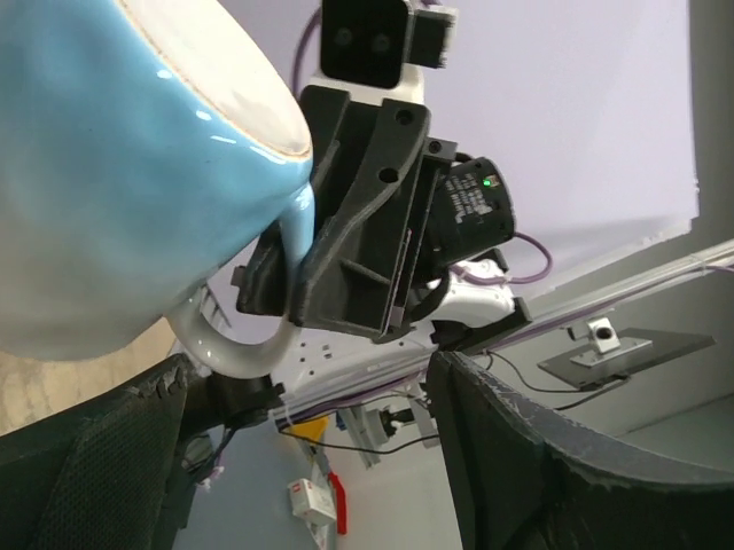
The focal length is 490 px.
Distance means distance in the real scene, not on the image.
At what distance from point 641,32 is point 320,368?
0.747m

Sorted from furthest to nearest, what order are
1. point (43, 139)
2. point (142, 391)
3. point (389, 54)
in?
point (389, 54) > point (142, 391) > point (43, 139)

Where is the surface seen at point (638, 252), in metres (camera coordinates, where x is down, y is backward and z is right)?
(-0.044, -1.008, 0.542)

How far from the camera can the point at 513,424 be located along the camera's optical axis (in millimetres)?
93

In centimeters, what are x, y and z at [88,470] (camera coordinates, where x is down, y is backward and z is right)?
(3.5, -8.6, -5.1)

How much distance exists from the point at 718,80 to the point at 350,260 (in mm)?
2977

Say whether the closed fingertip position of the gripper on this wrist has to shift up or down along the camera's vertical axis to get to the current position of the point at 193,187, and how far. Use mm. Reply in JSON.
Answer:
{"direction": "up", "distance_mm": 43}

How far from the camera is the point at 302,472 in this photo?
974 millimetres

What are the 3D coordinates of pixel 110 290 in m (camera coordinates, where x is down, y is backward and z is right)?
(0.003, -0.103, -0.055)

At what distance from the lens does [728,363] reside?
3.019m

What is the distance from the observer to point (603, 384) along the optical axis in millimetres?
781

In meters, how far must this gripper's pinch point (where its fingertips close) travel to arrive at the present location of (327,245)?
0.036

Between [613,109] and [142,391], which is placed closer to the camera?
[142,391]

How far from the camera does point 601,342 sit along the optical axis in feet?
2.951

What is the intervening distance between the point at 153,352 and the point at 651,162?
0.905m

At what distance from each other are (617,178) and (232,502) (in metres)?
0.848

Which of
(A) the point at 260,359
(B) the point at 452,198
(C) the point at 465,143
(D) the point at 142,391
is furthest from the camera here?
(C) the point at 465,143

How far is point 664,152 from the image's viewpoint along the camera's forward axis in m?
0.919

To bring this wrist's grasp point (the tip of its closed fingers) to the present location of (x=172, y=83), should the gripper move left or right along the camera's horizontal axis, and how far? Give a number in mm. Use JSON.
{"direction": "left", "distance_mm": 19}

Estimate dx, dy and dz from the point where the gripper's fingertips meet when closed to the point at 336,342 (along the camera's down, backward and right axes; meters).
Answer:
(0.052, -0.424, -0.021)

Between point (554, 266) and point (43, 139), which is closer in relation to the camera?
point (43, 139)

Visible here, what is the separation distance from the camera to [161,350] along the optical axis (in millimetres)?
644

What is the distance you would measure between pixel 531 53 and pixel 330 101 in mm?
699

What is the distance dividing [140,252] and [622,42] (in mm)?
927

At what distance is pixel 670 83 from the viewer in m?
0.862

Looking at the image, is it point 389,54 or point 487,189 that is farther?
point 487,189

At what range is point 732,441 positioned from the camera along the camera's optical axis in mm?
2879
